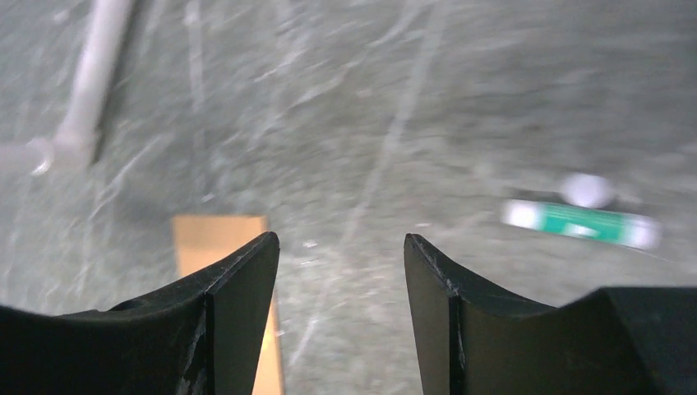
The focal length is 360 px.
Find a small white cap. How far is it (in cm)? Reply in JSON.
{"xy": [587, 189], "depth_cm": 20.9}
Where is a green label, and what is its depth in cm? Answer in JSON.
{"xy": [570, 221], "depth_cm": 21.5}
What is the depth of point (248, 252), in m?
0.117
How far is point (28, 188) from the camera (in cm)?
43.6
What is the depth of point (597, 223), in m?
0.210
